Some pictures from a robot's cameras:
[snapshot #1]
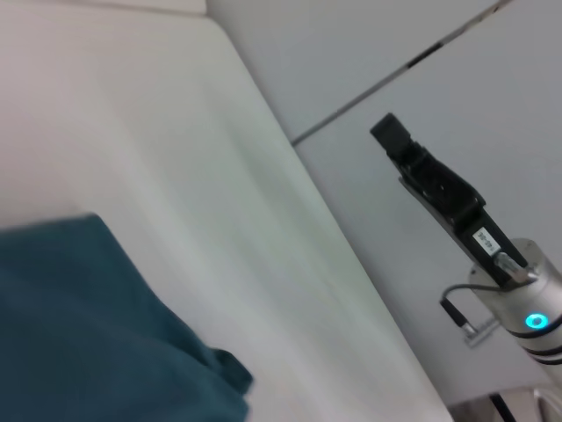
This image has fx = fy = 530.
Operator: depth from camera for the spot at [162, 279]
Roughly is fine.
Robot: Around 0.39 metres
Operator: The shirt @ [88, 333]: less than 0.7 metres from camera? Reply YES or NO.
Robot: YES
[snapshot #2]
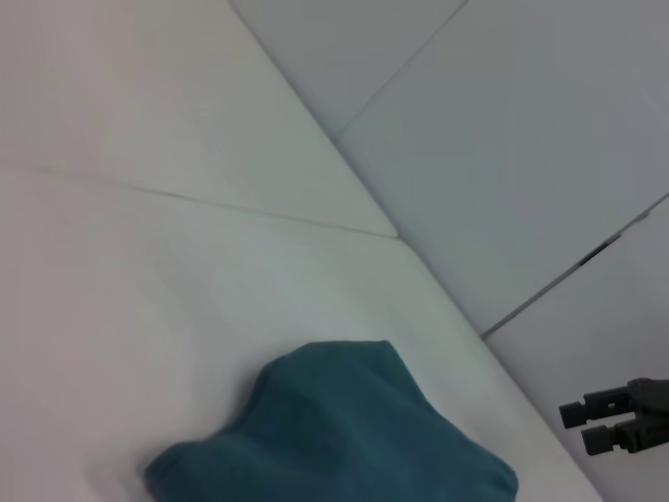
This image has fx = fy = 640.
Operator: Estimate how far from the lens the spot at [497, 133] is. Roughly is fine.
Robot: Around 0.85 metres
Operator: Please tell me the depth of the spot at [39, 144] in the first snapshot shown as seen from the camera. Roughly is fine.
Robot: Around 0.36 metres
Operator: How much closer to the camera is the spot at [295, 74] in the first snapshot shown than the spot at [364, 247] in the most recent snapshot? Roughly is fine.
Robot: 0.14 metres
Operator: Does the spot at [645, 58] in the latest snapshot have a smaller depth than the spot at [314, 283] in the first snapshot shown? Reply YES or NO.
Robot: NO
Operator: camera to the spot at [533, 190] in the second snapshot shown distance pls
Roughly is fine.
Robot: Around 0.82 metres
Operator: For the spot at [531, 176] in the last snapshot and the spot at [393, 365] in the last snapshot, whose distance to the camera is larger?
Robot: The spot at [531, 176] in the last snapshot
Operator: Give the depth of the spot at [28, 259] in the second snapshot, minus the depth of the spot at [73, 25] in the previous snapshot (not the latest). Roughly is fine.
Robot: -0.08 metres
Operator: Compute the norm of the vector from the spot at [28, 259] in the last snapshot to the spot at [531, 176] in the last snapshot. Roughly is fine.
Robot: Around 0.64 metres
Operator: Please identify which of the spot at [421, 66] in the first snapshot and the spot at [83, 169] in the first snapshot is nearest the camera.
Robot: The spot at [83, 169] in the first snapshot
